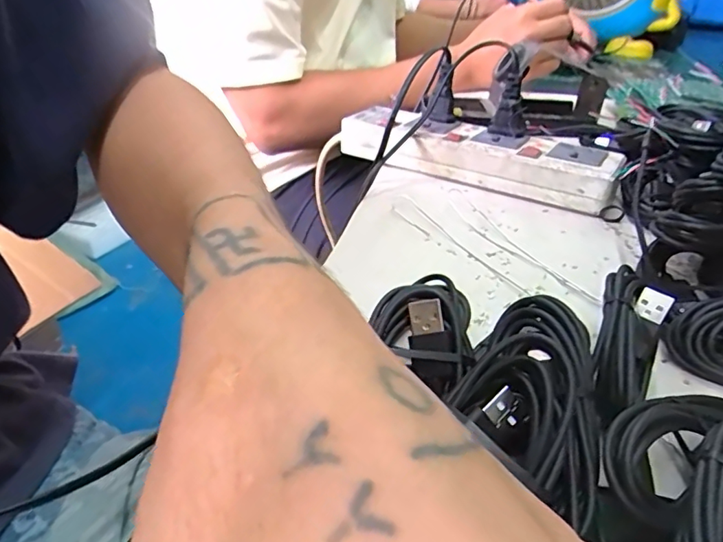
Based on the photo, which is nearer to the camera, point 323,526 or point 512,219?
point 323,526

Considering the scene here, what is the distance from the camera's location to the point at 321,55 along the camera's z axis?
68.8 centimetres

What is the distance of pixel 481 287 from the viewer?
27.7 cm

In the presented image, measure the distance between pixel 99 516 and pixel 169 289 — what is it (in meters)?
1.298

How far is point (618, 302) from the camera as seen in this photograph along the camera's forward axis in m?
0.197

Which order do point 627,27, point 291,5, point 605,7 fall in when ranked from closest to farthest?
point 291,5 < point 605,7 < point 627,27

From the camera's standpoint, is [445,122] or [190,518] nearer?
[190,518]

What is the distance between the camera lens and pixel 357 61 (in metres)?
0.739

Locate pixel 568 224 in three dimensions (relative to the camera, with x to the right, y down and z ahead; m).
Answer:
(0.135, -0.030, 0.340)

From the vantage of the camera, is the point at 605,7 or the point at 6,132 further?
the point at 605,7

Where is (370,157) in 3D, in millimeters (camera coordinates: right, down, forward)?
(7, -91, 419)

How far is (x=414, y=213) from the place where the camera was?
34.0 centimetres

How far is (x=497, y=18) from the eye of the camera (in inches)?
24.22

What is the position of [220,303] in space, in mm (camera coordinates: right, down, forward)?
(-29, 7, 108)

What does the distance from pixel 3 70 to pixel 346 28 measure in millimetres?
552

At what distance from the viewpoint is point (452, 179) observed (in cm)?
39.1

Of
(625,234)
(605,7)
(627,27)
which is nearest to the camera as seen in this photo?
(625,234)

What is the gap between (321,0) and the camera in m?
0.631

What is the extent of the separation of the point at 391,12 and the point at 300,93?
33.1 cm

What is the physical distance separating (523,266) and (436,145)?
0.134 meters

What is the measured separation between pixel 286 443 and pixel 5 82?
0.215 metres

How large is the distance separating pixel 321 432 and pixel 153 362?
1453 mm

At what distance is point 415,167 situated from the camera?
1.329 feet
